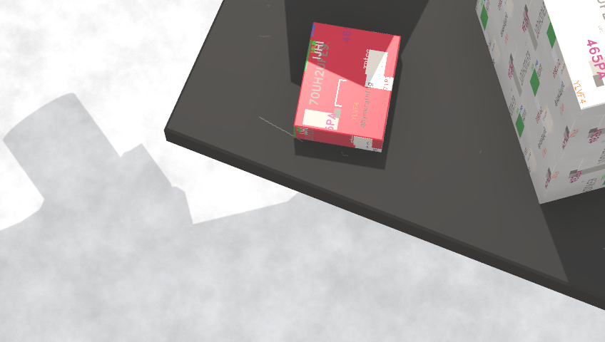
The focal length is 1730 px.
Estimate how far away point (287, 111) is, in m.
1.279
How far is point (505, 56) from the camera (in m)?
1.241
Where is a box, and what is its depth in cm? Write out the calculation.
Position in the image: (347, 87)
Opposite edges: (336, 144), (356, 29)
Span in pixels = √((356 - 336)² + (144 - 29)²) = 117 px
Physical span ≈ 8.5 cm
Depth = focal length · physical span / span in pixels = 1730 · 8.5 / 117 = 125.7 cm
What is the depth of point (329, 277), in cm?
219.0
